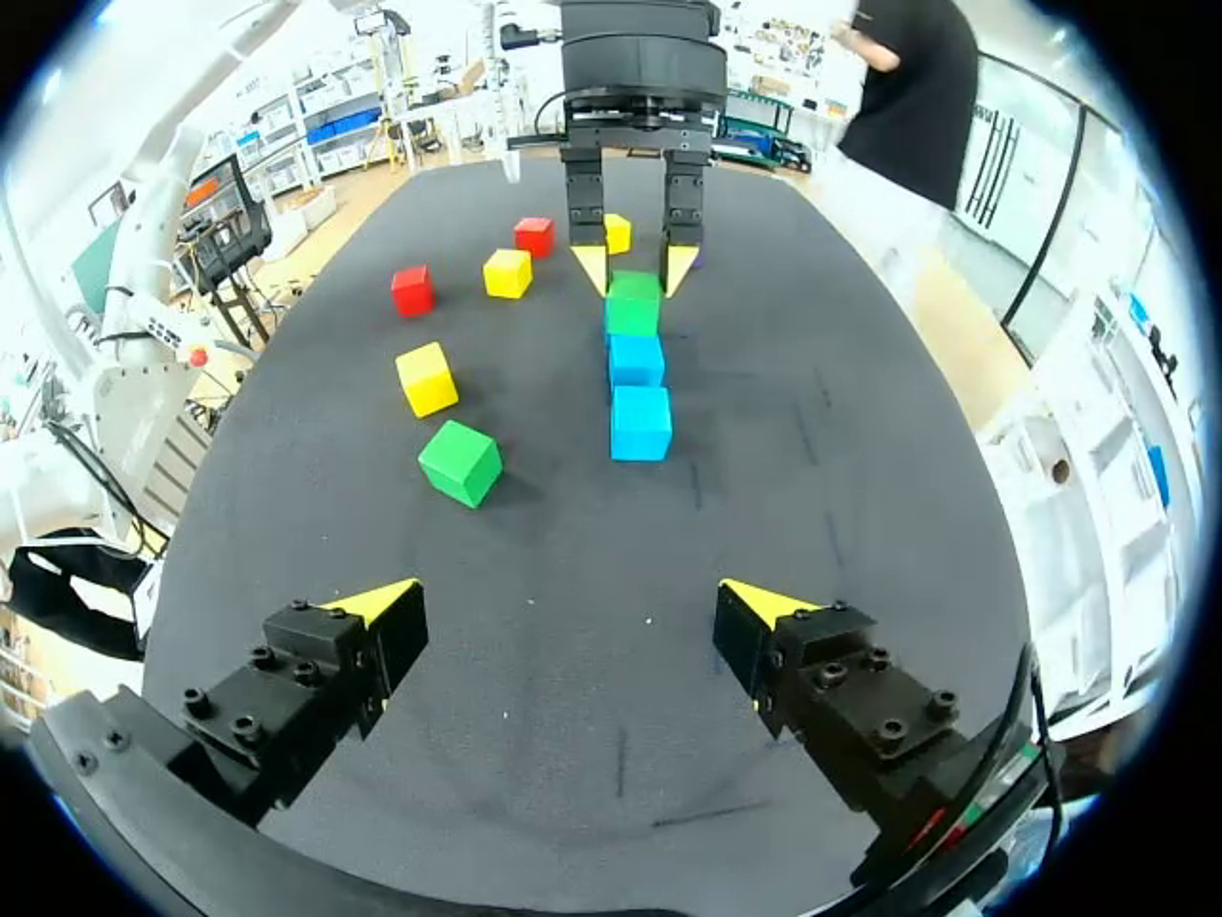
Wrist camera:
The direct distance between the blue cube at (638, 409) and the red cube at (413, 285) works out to 8 in.
